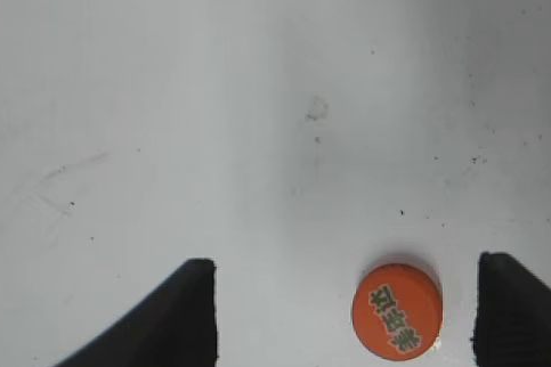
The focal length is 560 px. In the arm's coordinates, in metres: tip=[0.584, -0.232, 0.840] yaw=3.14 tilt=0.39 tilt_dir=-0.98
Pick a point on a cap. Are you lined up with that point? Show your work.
Cap: pixel (396, 311)
Going straight down, the gripper lands at: (389, 233)
Offset right in the picture: about 0.003 m
Offset up in the picture: about -0.026 m
Picture right, in the arm's axes = (cos(yaw), sin(yaw)) = (cos(3.14), sin(3.14)) = (-1.000, 0.002)
Picture up, in the arm's axes = (-sin(yaw), cos(yaw)) = (-0.002, -1.000)
Move = offset right * picture right + offset up * picture up = 0.003 * (-1.000, 0.002) + (-0.026) * (-0.002, -1.000) = (-0.003, 0.026) m
Target = tip + move = (0.584, -0.232) + (-0.003, 0.026) = (0.581, -0.206) m
Distance to move = sqrt((-0.003)^2 + 0.026^2) = 0.026 m
Lined up (within 0.02 m)? 0.026 >= 0.02, so no
